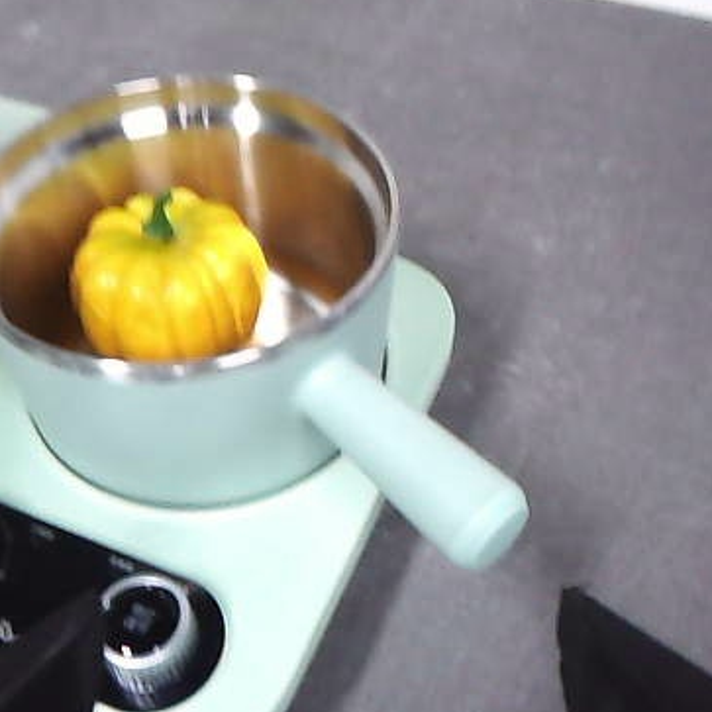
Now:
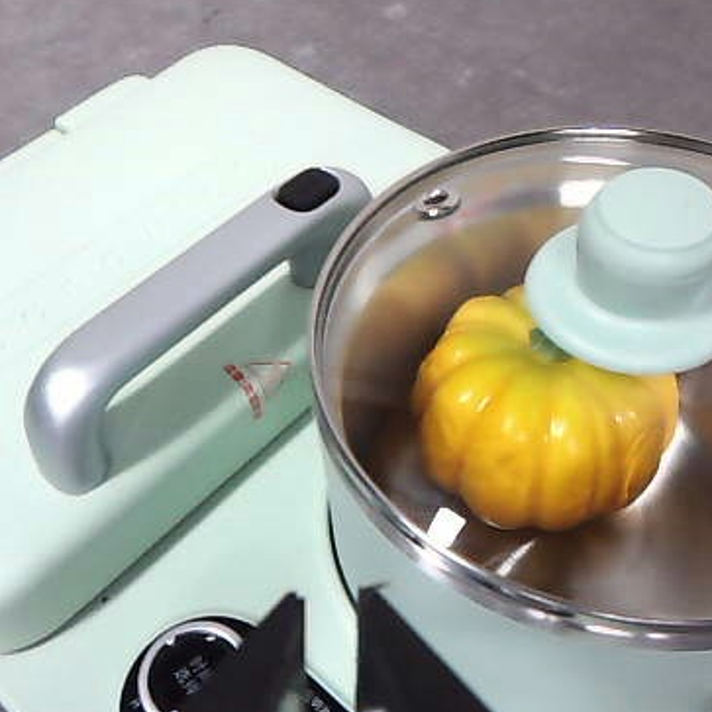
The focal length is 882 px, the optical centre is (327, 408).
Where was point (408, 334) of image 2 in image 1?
[54, 251]
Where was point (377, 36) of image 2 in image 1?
[18, 52]
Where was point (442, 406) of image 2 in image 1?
[89, 293]
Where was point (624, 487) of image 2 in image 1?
[237, 321]
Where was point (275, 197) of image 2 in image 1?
out of view
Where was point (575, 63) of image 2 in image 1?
[191, 51]
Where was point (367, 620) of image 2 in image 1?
on the gripper
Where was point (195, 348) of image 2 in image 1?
out of view
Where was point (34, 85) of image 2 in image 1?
out of view
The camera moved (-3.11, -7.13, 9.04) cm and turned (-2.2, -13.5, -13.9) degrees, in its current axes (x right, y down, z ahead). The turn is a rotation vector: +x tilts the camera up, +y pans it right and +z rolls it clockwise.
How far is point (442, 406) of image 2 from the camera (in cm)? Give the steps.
Match in image 1: (89, 293)
Lens distortion: small
Without the rotation = (89, 293) rotated by (2.2, 13.5, 13.9) degrees = (337, 235)
Disparity in y = 235 − 406 = -171 px
Pixels from centre = 235 − 408 = -173 px
Depth = (focal length × move down − pixels from centre × move ahead) ÷ disparity = (882 × (-7.13) − (-173) × 9.04) ÷ (-171) = (-6288.66 − (-1563.92)) ÷ (-171) = -4724.74 ÷ (-171) = 27.6 cm
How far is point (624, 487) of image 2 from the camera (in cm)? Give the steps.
Match in image 1: (237, 321)
Lens distortion: small
Without the rotation = (237, 321) rotated by (2.2, 13.5, 13.9) degrees = (472, 292)
Disparity in y = 292 − 487 = -195 px
Pixels from centre = 292 − 408 = -116 px
Depth = (focal length × move down − pixels from centre × move ahead) ÷ disparity = (882 × (-7.13) − (-116) × 9.04) ÷ (-195) = (-6288.66 − (-1048.64)) ÷ (-195) = -5240.02 ÷ (-195) = 26.9 cm
